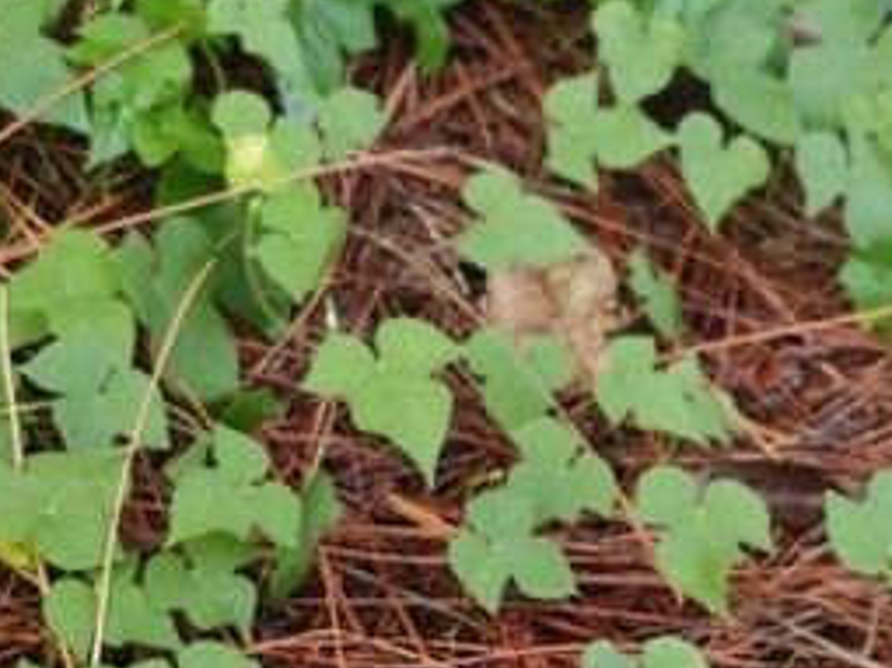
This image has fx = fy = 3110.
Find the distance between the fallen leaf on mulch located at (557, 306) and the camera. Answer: Approximately 64.9 in
